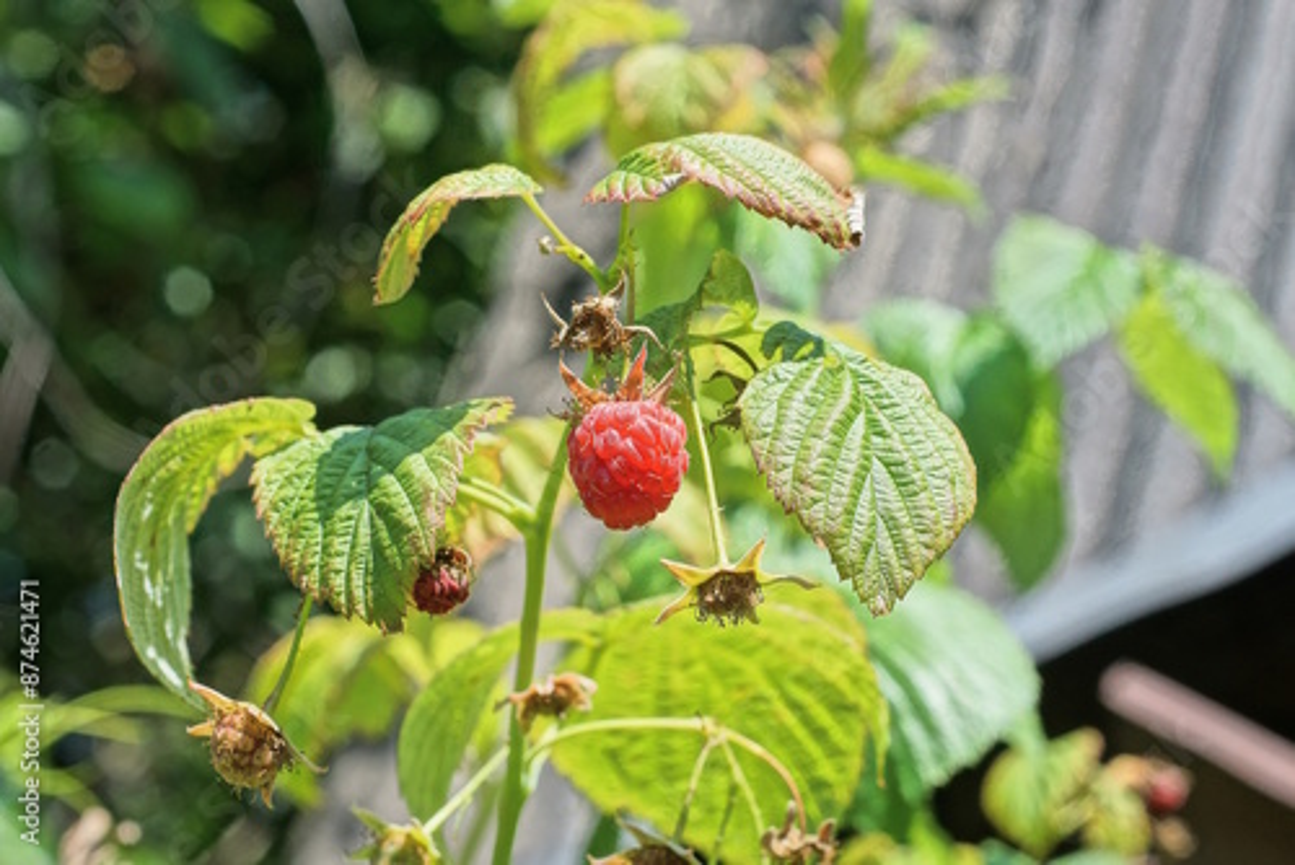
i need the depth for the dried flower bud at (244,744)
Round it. 37 cm
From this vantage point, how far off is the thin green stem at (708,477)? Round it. 36 cm
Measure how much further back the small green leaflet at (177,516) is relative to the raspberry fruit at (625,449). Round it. 6 cm
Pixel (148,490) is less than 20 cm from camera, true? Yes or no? No
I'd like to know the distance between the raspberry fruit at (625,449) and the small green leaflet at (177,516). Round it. 9 cm
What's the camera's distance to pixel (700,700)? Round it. 44 cm
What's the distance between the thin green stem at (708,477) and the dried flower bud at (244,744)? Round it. 7 cm
